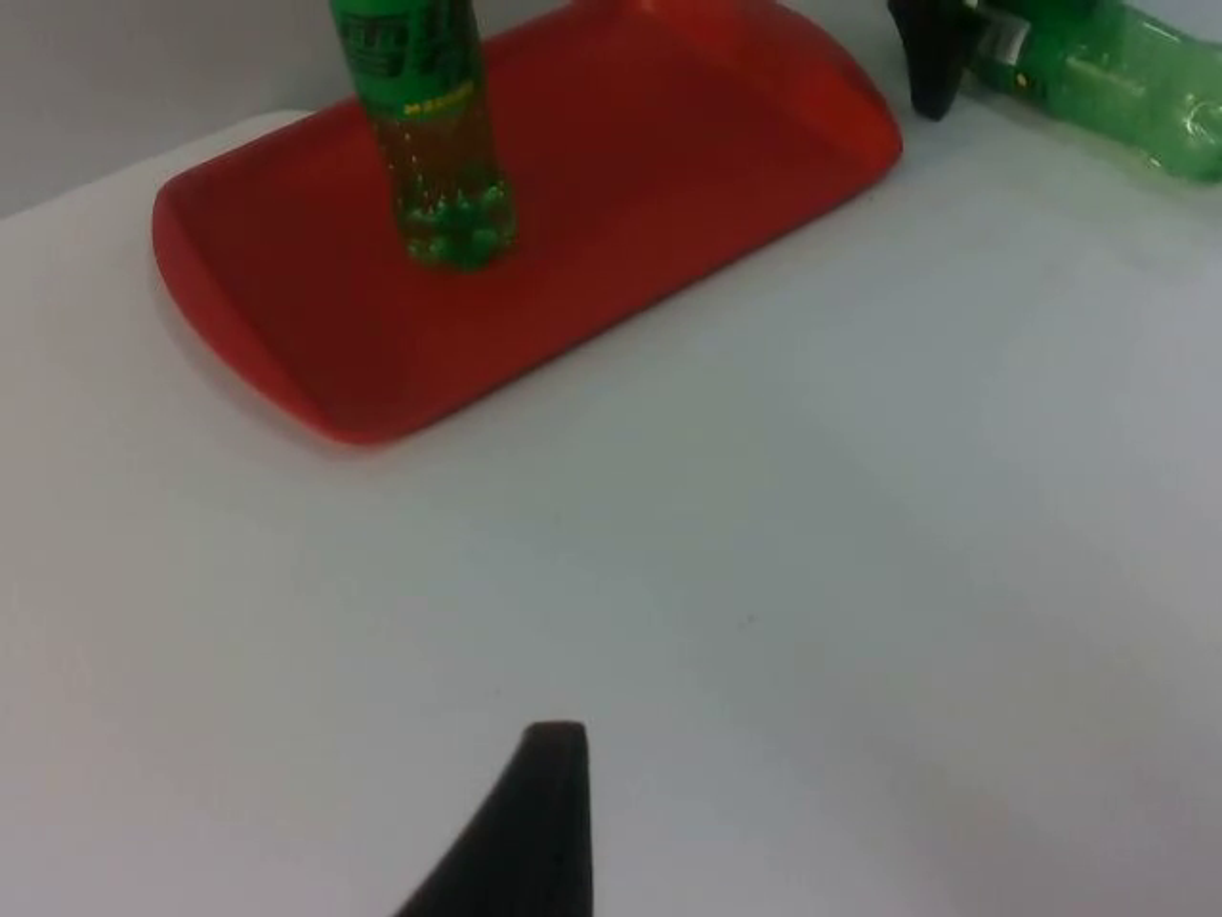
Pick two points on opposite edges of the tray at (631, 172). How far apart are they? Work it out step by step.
True size ~ 38.1 cm
Edge pixels: (207, 344), (849, 54)
Apparent size = sqrt((849 - 207)**2 + (344 - 54)**2) = 704 px
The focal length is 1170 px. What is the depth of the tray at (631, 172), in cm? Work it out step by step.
Depth = focal length * true size / apparent size = 1170 * 38.1 / 704 = 63.3 cm
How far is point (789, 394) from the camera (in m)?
0.539
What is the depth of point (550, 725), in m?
0.426
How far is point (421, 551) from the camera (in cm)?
50.1
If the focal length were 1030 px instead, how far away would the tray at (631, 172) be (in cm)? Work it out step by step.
Depth = focal length * true size / apparent size = 1030 * 38.1 / 704 = 55.7 cm
